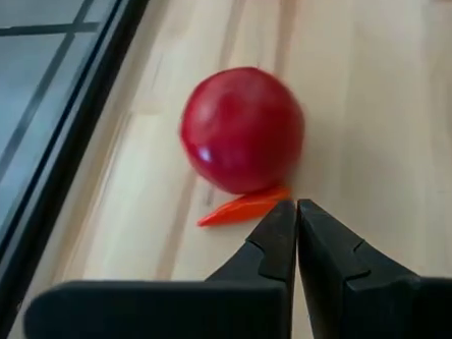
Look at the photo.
Query: What gripper opening do I need for the tomato at pixel (x=242, y=128)? [inches]
Result: Just about 2.6in.
Query: From where this photo was taken, how far away is the carrot at pixel (x=242, y=206)? [inches]
Result: The carrot at pixel (x=242, y=206) sits about 7.4in away.
